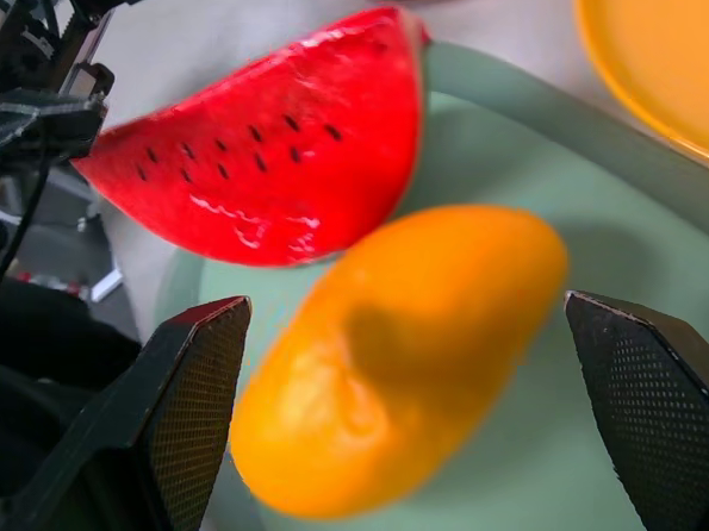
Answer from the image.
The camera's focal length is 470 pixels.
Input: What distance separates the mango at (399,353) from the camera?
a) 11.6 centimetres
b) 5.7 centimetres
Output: a) 11.6 centimetres
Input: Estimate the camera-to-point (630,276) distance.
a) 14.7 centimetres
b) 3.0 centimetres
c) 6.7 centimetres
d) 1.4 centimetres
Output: a) 14.7 centimetres
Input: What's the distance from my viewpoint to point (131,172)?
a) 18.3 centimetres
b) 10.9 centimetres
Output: a) 18.3 centimetres
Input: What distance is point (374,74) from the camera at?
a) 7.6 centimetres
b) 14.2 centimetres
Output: b) 14.2 centimetres
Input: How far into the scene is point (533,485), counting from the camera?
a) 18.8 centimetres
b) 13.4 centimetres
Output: b) 13.4 centimetres
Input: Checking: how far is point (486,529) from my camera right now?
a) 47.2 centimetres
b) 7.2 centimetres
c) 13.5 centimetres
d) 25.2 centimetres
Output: c) 13.5 centimetres
